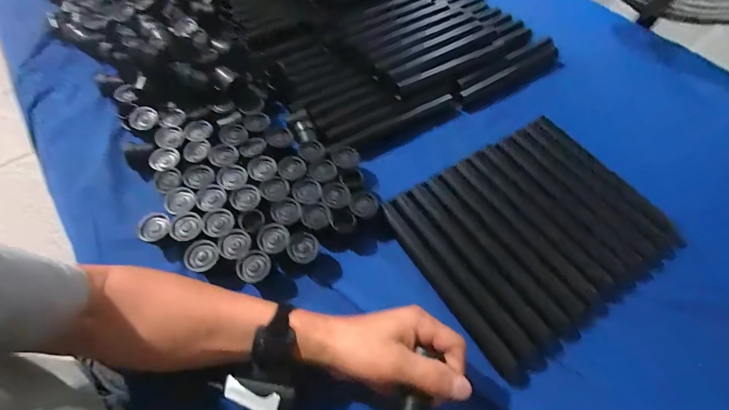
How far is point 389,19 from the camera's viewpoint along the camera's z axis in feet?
1.836

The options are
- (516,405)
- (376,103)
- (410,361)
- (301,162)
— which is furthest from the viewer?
(376,103)

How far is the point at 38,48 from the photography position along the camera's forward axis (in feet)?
1.898

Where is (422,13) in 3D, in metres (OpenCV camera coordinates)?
(0.105, -0.348, 0.576)

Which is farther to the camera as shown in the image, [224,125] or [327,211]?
[224,125]

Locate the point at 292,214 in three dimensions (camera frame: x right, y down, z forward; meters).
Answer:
(-0.086, 0.011, 0.381)

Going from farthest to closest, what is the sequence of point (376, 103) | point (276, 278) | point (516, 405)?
1. point (376, 103)
2. point (276, 278)
3. point (516, 405)

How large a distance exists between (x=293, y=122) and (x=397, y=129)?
155mm

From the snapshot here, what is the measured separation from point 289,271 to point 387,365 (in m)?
0.173

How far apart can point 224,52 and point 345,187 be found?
296 mm

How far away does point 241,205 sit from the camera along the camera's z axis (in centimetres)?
38.4

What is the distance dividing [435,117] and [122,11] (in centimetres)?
53.7

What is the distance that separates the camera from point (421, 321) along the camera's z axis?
0.275m

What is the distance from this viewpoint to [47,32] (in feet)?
1.848

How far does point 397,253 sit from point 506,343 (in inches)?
5.89

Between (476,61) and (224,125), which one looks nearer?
(224,125)

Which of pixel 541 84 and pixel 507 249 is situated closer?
pixel 507 249

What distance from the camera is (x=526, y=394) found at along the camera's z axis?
0.315 meters

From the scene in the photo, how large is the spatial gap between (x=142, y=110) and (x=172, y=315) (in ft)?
1.057

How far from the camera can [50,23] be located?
1.806ft

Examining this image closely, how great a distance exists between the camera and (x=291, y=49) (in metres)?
0.544

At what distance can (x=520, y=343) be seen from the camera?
33.6 centimetres

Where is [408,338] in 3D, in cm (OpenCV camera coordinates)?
(3.8, 11.3, 26.9)
